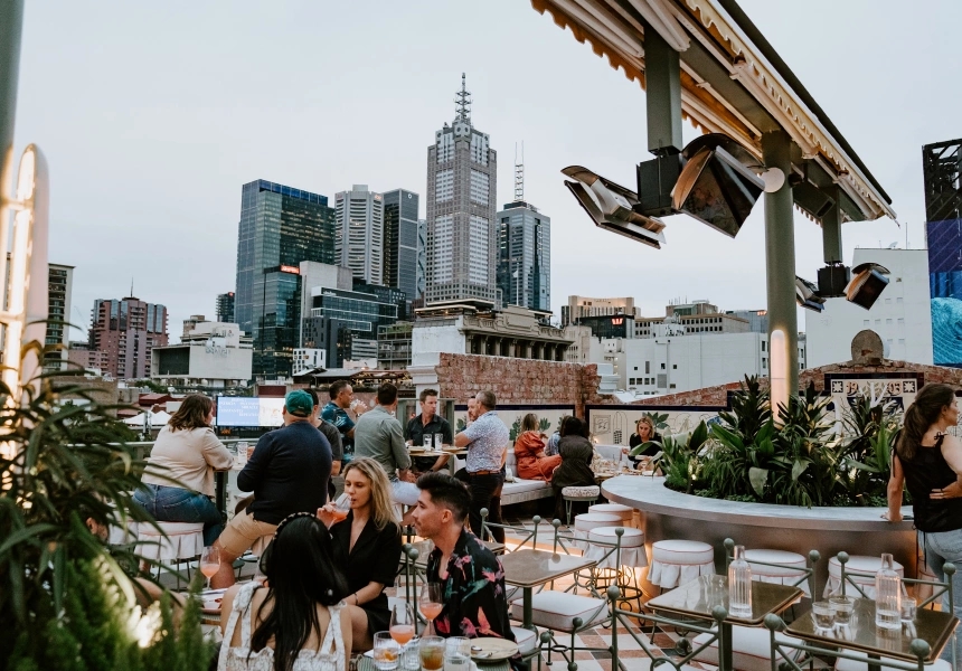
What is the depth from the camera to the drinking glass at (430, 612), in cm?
253.1
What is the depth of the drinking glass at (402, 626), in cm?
230.3
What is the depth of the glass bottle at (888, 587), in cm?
280.3
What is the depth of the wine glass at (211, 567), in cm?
287.9
